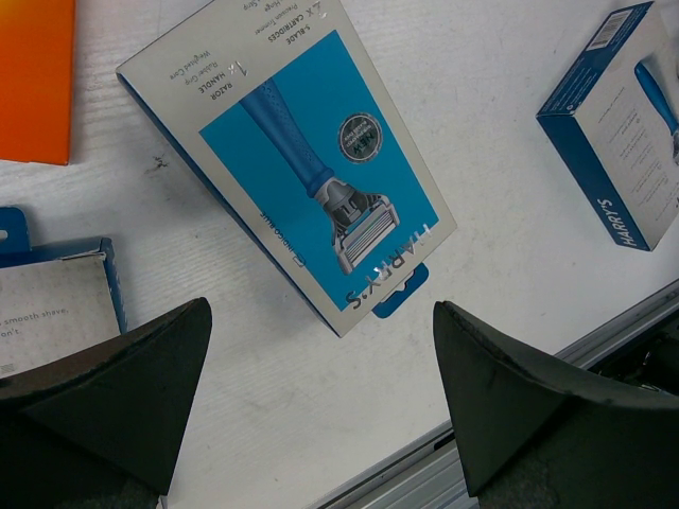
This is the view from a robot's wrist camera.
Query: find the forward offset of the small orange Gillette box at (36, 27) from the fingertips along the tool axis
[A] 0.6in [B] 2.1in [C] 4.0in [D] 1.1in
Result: [C]
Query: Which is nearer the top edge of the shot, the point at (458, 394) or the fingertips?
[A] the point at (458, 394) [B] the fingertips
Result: [B]
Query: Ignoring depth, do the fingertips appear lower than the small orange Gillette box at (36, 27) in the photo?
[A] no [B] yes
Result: [B]
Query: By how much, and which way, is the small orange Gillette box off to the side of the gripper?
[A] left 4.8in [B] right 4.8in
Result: [A]
